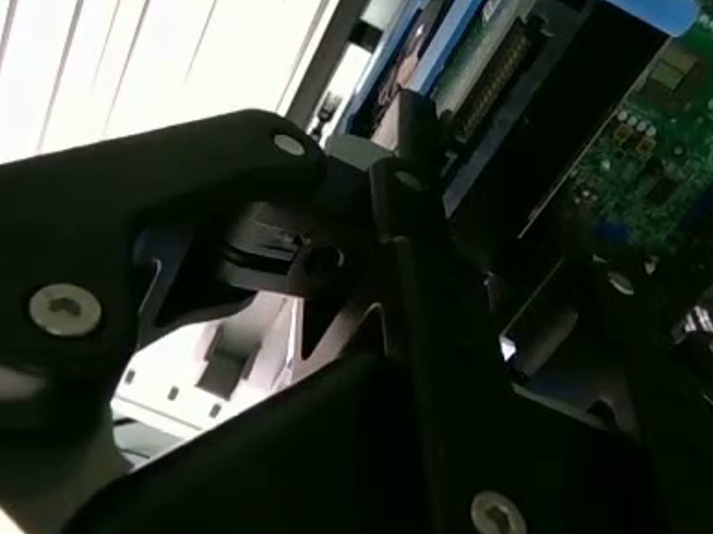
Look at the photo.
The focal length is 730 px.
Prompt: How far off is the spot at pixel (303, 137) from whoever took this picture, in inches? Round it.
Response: 4 inches

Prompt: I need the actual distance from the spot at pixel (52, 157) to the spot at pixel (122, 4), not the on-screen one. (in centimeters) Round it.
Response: 42 centimeters

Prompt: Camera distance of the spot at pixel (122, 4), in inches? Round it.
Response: 18 inches

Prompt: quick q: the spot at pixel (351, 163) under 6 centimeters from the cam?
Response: No

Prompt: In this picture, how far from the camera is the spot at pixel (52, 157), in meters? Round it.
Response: 0.09 meters

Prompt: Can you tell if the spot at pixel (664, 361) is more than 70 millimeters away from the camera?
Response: Yes

